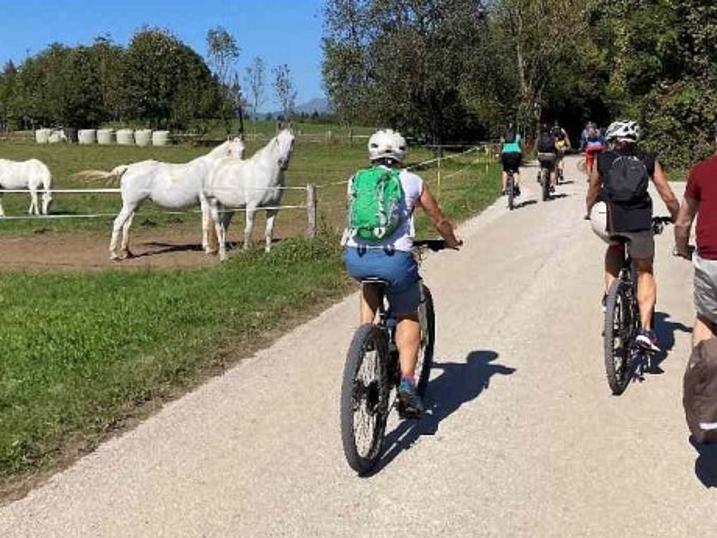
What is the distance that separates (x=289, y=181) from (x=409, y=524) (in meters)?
28.6

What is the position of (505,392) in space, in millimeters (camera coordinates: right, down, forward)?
(1009, 844, 6203)

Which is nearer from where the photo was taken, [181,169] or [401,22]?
[181,169]

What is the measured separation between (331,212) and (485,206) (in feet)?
11.5

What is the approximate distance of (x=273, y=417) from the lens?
5672mm

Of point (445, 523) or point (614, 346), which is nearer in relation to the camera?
point (445, 523)

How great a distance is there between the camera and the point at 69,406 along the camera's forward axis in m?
5.74

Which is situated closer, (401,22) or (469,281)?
(469,281)

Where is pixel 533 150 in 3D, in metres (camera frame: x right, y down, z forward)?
(9.00, -6.09, 46.53)

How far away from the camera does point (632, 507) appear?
4.29 meters

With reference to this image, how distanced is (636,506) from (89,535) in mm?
2548

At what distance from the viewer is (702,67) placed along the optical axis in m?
31.8

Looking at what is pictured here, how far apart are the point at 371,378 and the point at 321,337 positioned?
10.3ft

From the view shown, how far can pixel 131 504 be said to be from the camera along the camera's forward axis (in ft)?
14.2

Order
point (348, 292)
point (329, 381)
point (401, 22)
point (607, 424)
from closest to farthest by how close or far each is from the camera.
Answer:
point (607, 424) → point (329, 381) → point (348, 292) → point (401, 22)

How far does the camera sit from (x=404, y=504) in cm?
435

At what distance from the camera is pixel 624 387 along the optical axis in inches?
244

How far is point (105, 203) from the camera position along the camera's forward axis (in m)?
23.1

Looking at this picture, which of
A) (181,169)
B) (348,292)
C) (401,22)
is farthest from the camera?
(401,22)

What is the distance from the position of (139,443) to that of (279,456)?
2.84ft

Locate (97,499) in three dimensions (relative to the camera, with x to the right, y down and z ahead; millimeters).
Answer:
(-1285, 1136, 4384)

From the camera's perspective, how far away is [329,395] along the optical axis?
6.15 m

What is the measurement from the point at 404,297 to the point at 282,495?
1257 millimetres
